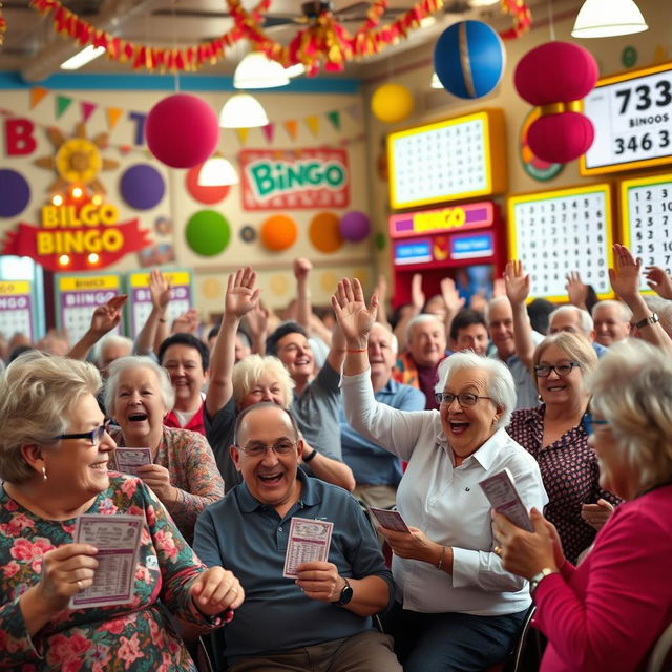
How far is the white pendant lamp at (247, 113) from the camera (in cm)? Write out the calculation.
Edges: (219, 119), (268, 119)
Actual span ≈ 39.0 cm
Apparent span = 268 − 219 = 49 px
Focal length ≈ 1050 px
Depth = focal length × actual span ÷ apparent span = 1050 × 39.0 ÷ 49 = 835.7 cm
